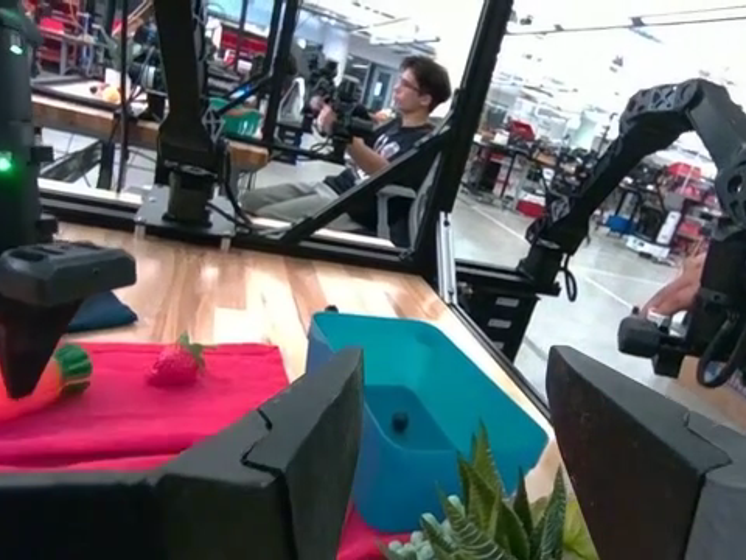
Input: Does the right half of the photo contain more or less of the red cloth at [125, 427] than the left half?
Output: less
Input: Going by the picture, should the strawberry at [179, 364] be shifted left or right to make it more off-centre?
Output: left
